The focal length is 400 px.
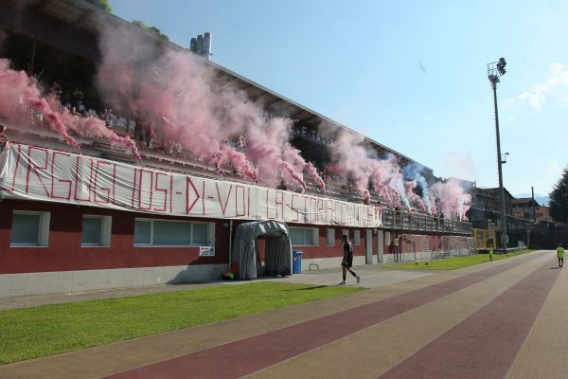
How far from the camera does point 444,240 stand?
1743 inches

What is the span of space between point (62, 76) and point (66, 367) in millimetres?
21406

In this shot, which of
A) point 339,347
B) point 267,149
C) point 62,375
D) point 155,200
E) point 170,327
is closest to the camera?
point 62,375

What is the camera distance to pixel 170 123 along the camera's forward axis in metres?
24.2

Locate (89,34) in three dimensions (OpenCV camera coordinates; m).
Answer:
(-10.60, -8.44, 22.05)

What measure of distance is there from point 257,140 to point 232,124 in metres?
2.46

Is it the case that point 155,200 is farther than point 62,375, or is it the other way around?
point 155,200

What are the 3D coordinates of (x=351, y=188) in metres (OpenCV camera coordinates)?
(6.45, -0.14, 38.53)

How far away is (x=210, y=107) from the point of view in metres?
26.2

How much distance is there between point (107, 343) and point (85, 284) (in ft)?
24.5

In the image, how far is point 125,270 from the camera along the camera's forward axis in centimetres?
1470

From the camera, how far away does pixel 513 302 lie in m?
11.9

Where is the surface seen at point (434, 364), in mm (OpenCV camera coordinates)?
(2198, 2559, 5926)

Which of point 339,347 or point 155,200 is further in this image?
point 155,200

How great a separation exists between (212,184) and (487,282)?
12.5m

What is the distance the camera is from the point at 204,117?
83.5 ft

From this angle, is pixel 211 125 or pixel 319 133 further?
pixel 319 133

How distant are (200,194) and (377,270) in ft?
38.2

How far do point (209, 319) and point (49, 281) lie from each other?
265 inches

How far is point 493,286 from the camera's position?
1577cm

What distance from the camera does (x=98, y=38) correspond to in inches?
882

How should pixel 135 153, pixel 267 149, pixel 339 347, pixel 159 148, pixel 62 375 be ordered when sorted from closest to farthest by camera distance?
pixel 62 375 → pixel 339 347 → pixel 135 153 → pixel 159 148 → pixel 267 149

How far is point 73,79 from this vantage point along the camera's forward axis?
23.2 metres
